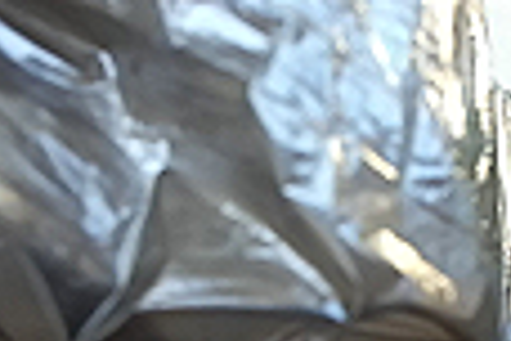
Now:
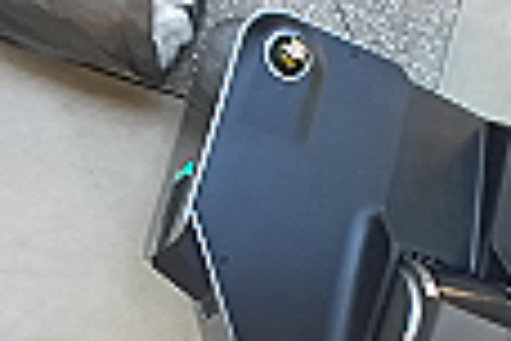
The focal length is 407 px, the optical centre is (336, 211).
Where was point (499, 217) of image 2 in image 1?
out of view
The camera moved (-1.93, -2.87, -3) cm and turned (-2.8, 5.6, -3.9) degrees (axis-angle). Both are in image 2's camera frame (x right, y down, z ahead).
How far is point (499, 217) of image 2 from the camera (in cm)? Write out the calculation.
Match in image 1: out of view, so can't triangulate
Depth by eye ≈ 60.5 cm
